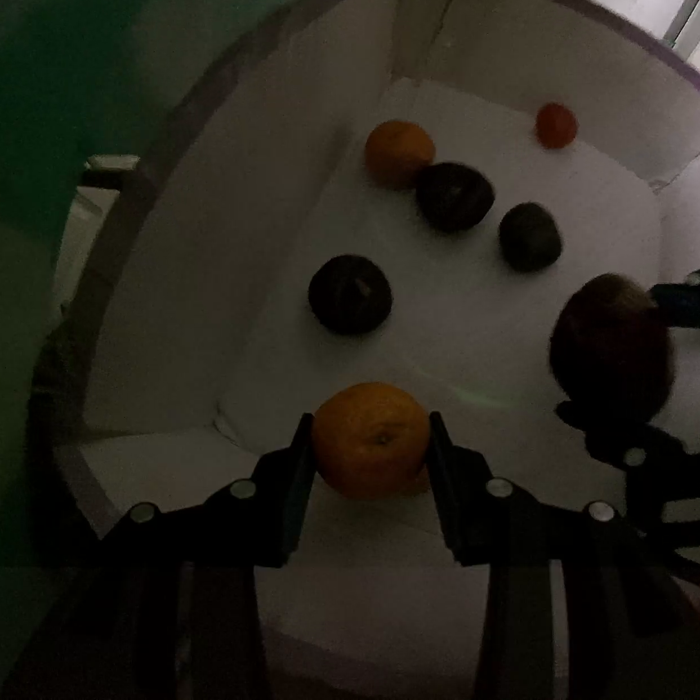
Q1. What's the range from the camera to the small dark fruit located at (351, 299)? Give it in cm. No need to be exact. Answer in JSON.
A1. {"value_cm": 16}

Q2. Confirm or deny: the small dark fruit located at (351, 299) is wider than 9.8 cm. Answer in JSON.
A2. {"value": false}

